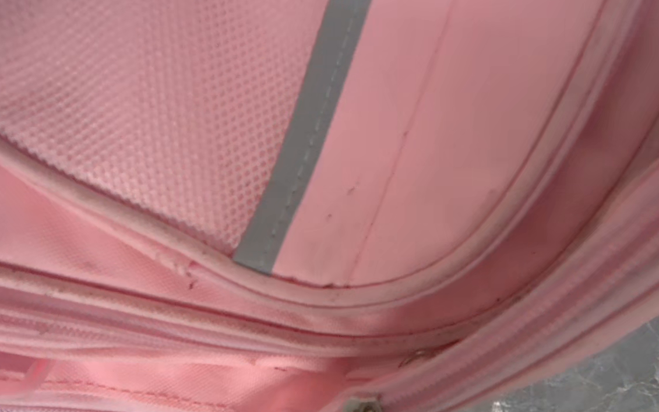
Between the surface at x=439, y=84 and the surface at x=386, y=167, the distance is 2.3 cm.
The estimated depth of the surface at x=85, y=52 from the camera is 9.5 cm.
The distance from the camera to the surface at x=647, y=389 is 13.7 cm.
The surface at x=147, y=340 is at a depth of 10.8 cm.
